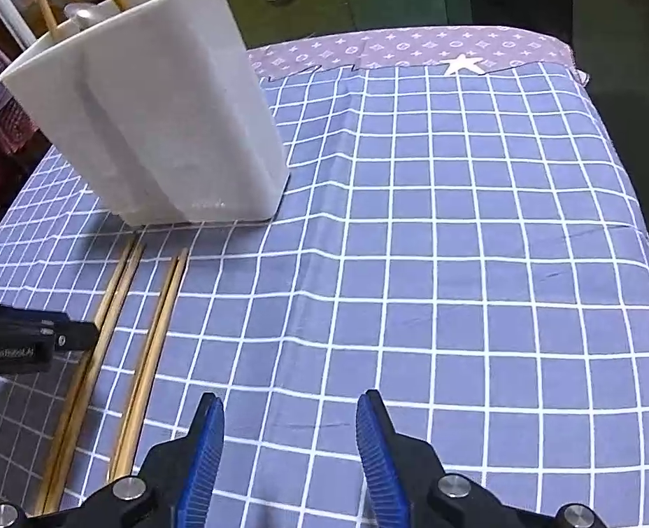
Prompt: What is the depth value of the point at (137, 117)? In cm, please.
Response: 21.0

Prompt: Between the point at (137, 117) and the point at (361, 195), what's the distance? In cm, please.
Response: 14.3

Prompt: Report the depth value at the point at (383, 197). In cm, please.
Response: 26.7

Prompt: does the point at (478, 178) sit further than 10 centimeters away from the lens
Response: yes

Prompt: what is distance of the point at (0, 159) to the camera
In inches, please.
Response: 47.2

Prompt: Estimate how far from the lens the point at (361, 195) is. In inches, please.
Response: 10.7

